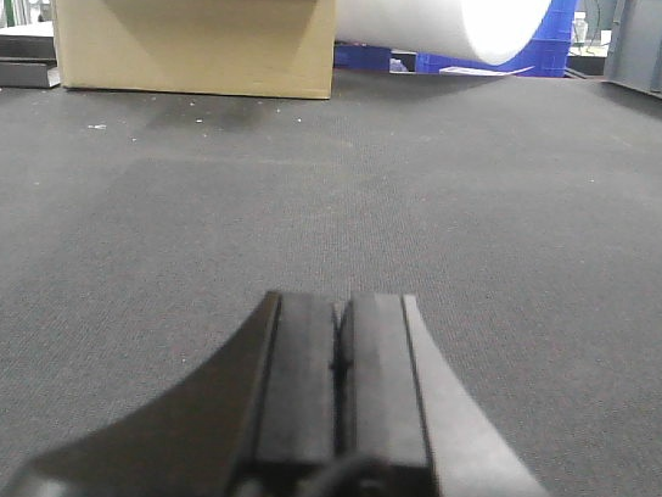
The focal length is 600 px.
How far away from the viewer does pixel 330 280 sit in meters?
0.432

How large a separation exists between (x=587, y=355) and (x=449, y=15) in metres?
0.817

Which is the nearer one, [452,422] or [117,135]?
[452,422]

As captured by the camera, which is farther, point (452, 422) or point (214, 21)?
point (214, 21)

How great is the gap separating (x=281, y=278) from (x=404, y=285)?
88mm

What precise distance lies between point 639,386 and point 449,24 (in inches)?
33.42

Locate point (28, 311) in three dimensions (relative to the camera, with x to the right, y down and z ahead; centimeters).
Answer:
(-18.6, 3.8, 37.4)

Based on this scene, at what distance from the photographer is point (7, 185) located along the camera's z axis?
0.566 m

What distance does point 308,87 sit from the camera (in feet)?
3.199

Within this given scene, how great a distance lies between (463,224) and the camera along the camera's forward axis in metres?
0.537

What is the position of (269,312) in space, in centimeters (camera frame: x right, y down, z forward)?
(-1.1, 1.1, 10.7)

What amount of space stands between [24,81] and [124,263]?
671mm

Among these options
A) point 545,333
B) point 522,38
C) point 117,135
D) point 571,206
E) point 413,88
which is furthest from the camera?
point 522,38

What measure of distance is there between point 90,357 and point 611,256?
15.59 inches

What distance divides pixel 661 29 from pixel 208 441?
4.156 feet

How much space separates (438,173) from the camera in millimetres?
669

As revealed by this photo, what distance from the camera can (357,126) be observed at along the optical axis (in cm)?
84.4

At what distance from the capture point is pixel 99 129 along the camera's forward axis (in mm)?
755

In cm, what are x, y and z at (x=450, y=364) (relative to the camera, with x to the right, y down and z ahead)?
(6.6, 6.4, 34.1)

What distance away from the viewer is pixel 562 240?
1.698ft

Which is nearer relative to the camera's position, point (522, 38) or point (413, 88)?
point (413, 88)

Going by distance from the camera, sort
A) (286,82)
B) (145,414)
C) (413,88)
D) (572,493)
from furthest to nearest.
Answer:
(413,88) → (286,82) → (572,493) → (145,414)

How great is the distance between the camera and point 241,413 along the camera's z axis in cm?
7.5
